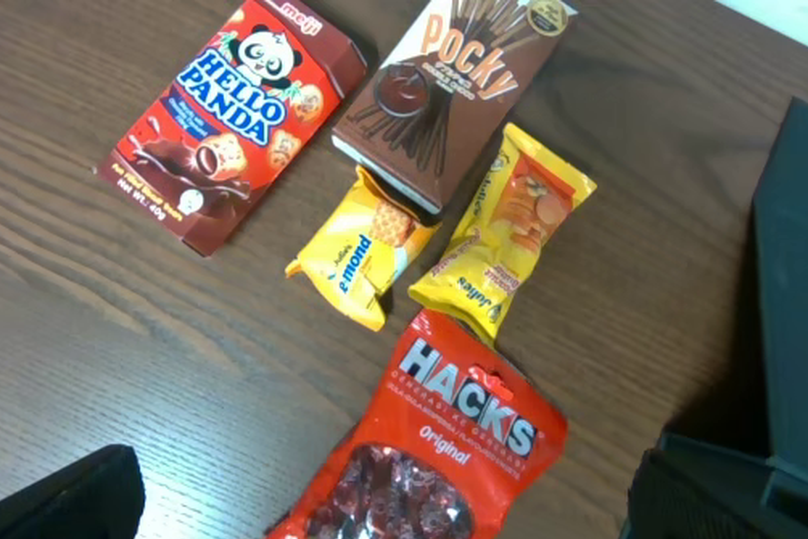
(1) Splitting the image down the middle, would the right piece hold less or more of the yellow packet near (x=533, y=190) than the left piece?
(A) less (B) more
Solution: (B)
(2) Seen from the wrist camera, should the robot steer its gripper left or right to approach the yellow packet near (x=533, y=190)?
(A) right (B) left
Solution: (A)
